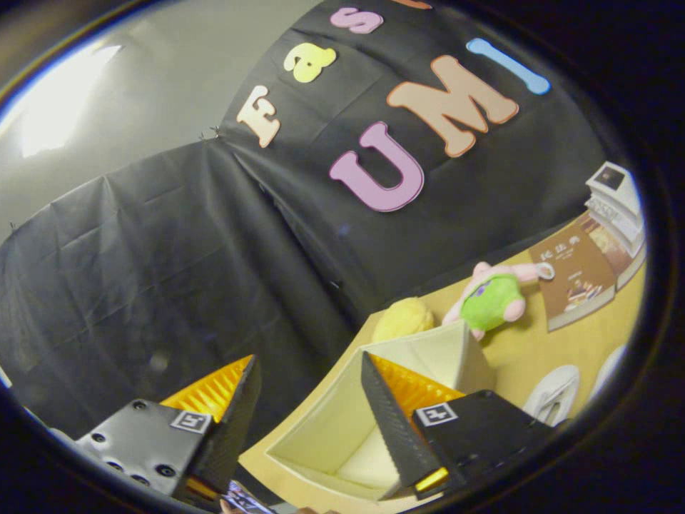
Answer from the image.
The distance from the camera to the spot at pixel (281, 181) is 1.08 meters.
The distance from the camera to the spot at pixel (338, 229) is 1.03 meters.
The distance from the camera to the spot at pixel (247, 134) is 1.06 meters.
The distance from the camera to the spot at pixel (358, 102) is 0.70 meters.
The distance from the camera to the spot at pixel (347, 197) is 0.94 meters.
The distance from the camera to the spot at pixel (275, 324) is 0.84 meters.
